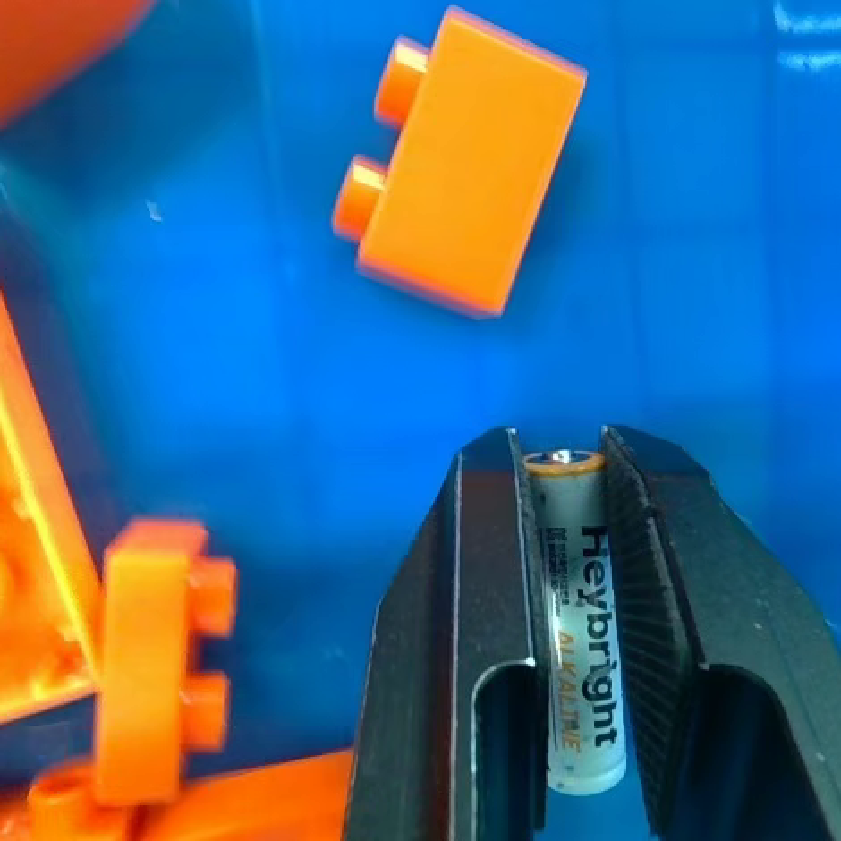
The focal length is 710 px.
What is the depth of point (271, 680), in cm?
10.9
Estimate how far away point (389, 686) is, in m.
0.061
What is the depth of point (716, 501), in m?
0.075
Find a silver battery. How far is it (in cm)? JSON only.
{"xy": [578, 625], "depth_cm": 9.2}
